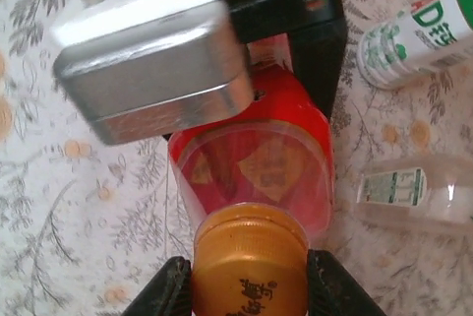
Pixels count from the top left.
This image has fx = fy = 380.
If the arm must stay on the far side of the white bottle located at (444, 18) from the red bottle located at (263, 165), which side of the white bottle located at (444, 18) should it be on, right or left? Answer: right
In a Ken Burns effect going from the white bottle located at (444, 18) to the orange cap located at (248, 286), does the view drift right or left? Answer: left
